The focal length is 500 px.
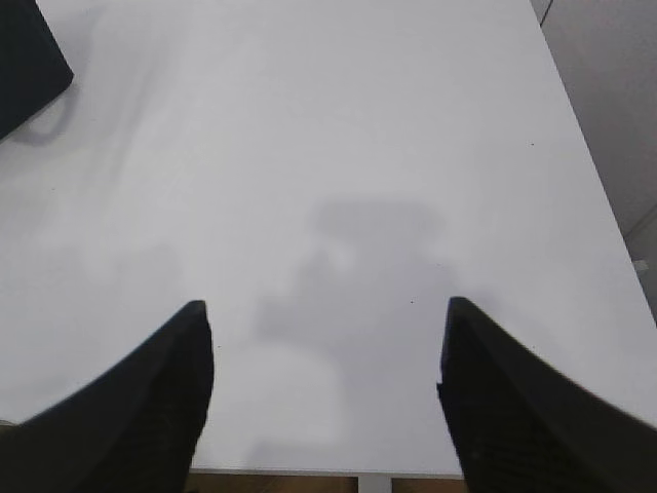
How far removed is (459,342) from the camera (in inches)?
4.14

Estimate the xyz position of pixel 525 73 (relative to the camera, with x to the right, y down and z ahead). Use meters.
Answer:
(0.209, -0.166, 0.546)

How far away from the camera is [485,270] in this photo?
0.40m

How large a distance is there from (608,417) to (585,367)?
1.083 feet

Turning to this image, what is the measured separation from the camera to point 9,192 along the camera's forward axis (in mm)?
414

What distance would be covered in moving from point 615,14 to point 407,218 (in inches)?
19.87

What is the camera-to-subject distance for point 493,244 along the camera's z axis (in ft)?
1.37

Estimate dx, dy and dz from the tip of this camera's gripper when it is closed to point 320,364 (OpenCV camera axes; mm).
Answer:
(-6, 69, 229)

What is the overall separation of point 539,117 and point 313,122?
0.23m

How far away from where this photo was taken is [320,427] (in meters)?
0.33

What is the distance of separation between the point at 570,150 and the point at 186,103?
37.0 centimetres

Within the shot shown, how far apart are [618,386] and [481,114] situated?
274mm

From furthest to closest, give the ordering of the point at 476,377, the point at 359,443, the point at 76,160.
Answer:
the point at 76,160, the point at 359,443, the point at 476,377

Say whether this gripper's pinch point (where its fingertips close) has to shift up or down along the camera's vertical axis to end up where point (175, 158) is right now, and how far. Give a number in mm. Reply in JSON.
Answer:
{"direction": "up", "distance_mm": 87}

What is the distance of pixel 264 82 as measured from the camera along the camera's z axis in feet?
1.67

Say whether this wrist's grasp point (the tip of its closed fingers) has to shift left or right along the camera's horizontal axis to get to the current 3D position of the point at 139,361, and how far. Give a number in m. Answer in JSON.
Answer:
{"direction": "left", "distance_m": 0.032}

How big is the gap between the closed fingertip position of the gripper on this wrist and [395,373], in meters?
0.24

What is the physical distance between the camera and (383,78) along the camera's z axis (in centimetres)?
52.6

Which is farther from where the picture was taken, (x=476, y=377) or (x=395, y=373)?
(x=395, y=373)

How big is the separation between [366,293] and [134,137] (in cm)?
25.4

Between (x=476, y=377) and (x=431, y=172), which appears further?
(x=431, y=172)

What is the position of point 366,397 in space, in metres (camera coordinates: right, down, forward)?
(0.024, 0.114, 0.340)

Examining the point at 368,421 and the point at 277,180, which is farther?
the point at 277,180

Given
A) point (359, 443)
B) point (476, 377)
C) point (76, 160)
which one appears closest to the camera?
point (476, 377)

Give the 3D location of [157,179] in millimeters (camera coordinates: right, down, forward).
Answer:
(-148, -42, 432)

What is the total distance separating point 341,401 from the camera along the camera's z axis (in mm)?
337

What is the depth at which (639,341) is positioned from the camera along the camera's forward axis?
0.38 m
